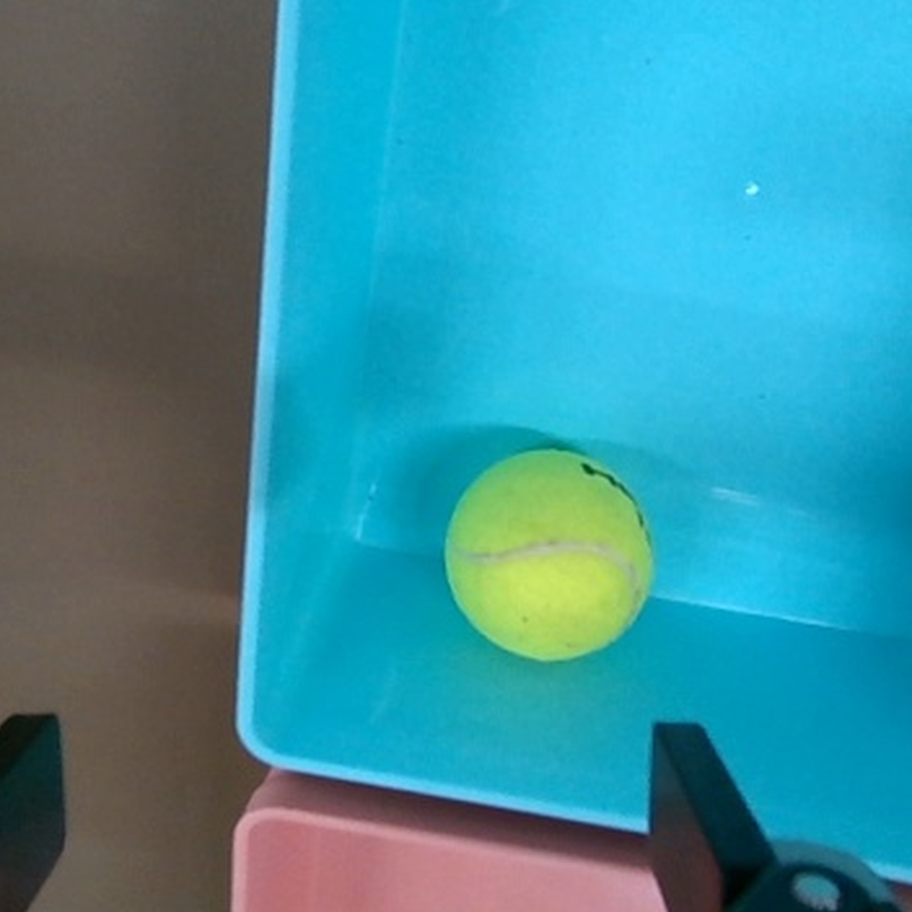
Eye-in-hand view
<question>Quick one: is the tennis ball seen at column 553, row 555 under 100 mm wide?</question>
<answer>yes</answer>
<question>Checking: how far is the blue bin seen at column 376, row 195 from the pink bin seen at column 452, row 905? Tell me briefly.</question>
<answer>approx 320 mm</answer>
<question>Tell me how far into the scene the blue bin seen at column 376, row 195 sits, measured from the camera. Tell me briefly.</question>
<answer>Its depth is about 306 mm.</answer>
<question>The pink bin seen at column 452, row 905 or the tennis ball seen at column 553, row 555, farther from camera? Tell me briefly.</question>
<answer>The more distant is the pink bin.</answer>
